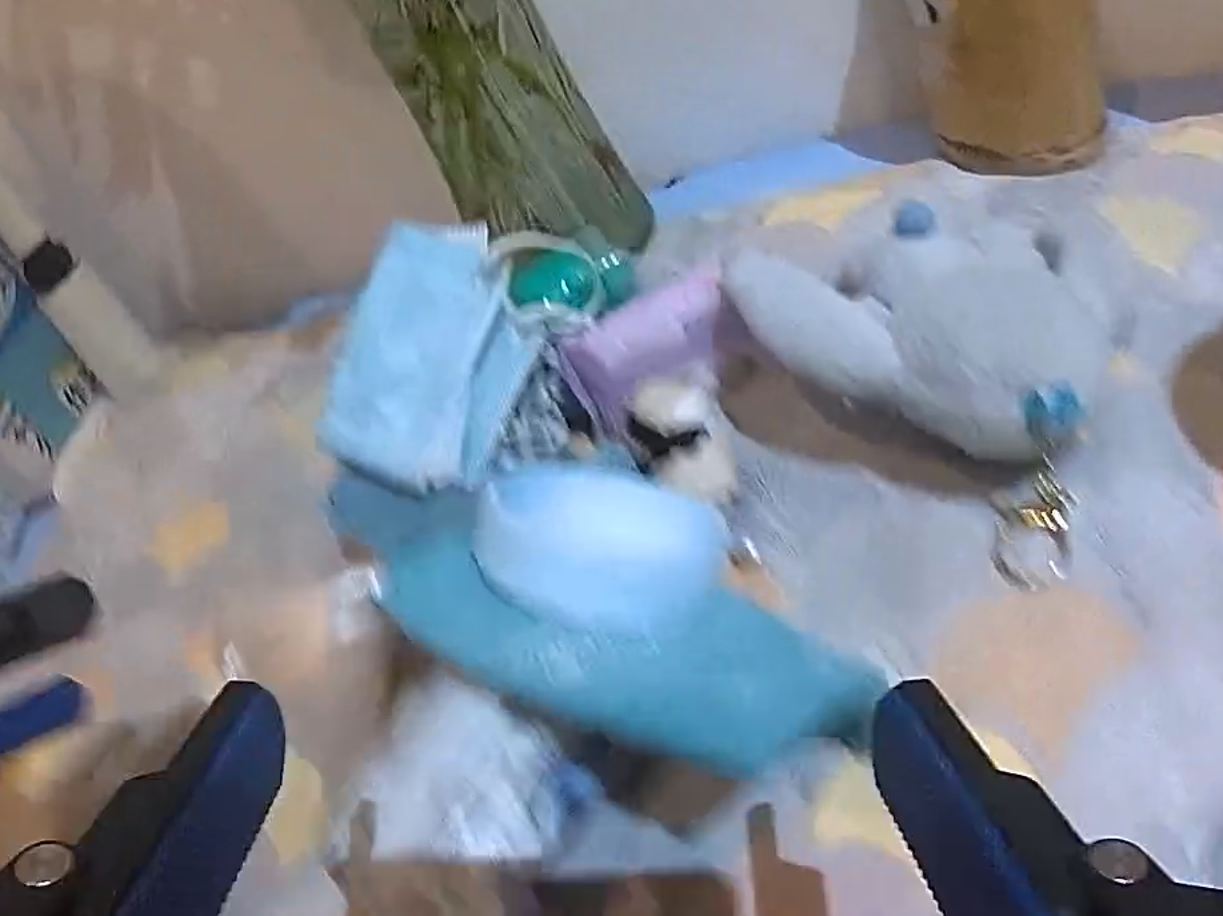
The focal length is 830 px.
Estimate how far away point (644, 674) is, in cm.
16.7
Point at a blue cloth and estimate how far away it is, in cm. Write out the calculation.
Pixel: (432, 367)
Endpoints: (380, 480), (486, 243)
Size in pixels = √((486 − 380)² + (480 − 243)²) = 260 px
Actual size ≈ 9.2 cm
Distance = focal length × actual size / size in pixels = 830 × 9.2 / 260 = 29.4 cm
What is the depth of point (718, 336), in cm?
28.2
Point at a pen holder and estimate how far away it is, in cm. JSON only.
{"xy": [1003, 6], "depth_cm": 26.3}
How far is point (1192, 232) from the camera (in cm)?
24.7
